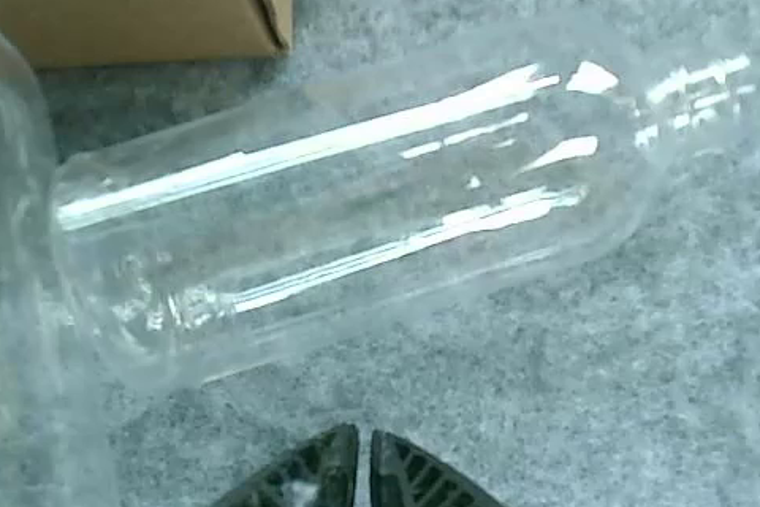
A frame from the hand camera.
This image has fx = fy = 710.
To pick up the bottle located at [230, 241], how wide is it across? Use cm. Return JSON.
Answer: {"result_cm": 4.9}
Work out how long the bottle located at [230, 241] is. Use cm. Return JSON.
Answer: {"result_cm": 14.1}
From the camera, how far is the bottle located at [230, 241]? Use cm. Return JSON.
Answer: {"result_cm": 14.3}
